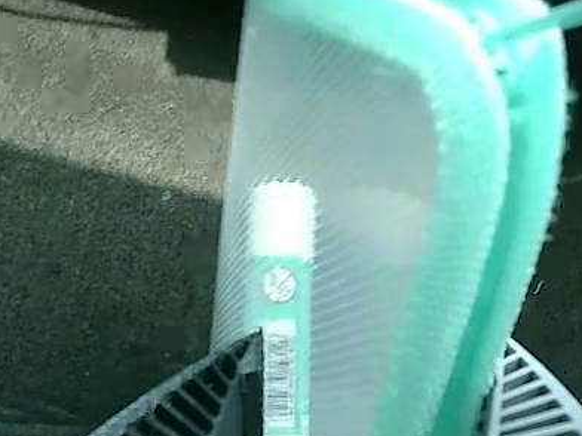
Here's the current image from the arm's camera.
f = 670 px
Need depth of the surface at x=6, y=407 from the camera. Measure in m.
0.267 meters
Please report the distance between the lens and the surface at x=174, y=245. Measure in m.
0.309 meters
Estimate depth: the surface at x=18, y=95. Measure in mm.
325 millimeters
